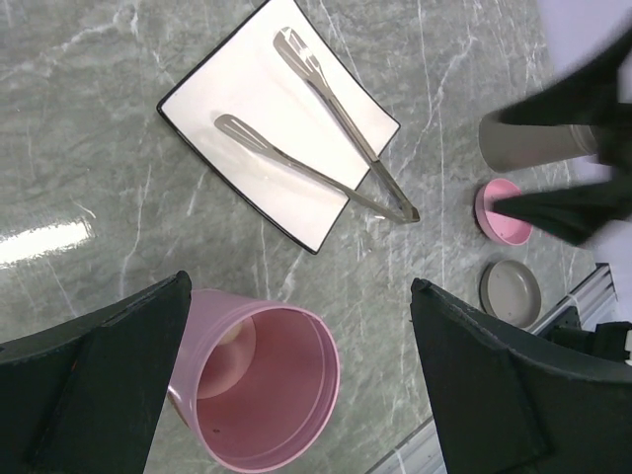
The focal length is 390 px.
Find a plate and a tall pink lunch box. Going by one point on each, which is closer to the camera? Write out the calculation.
Plate: at (246, 95), depth ~ 40.3 cm
Tall pink lunch box: at (257, 385), depth ~ 35.8 cm
Depths: 35.8 < 40.3
Answer: tall pink lunch box
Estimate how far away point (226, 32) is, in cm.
40.8
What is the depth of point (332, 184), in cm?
44.6
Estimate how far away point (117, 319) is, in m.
0.098
